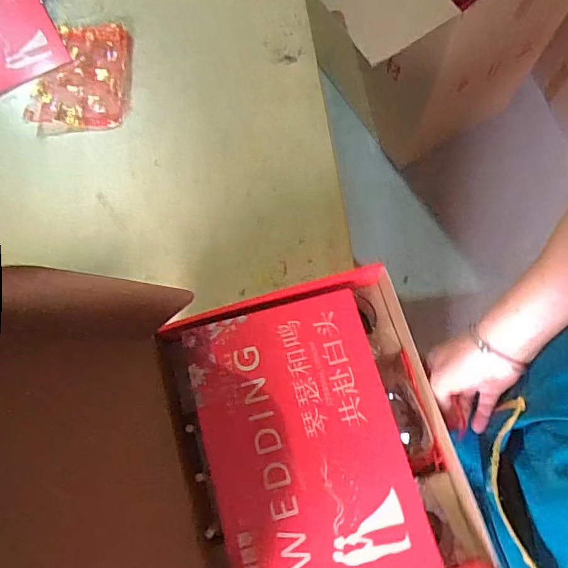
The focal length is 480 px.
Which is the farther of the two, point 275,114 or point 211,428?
point 275,114

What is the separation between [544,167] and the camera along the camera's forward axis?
1690mm

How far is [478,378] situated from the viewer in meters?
0.49

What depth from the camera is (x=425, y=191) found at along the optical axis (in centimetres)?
166.0

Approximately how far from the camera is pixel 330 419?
510 mm

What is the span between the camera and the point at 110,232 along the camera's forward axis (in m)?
0.70

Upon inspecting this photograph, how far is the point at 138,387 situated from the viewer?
0.51m

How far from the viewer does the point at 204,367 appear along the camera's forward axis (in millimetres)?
523

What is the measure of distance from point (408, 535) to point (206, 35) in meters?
0.77

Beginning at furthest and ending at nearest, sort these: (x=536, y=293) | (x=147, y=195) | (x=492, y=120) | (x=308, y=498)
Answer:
(x=492, y=120)
(x=147, y=195)
(x=308, y=498)
(x=536, y=293)

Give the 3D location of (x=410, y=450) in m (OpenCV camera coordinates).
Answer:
(0.142, 0.186, 0.534)

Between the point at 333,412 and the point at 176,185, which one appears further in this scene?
the point at 176,185

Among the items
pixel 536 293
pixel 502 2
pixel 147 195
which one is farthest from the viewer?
pixel 502 2

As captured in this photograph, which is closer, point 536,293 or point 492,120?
point 536,293

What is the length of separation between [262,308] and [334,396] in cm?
12.5

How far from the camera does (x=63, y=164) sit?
0.74 metres

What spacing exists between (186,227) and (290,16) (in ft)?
1.35

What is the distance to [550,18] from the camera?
47.90 inches

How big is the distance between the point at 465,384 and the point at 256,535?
10.28 inches

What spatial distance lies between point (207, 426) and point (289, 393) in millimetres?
95

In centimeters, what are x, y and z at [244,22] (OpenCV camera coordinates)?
(-6.6, -43.1, 78.7)

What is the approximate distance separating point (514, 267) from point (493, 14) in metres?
0.72

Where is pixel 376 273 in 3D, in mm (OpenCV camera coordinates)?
(108, -12, 559)
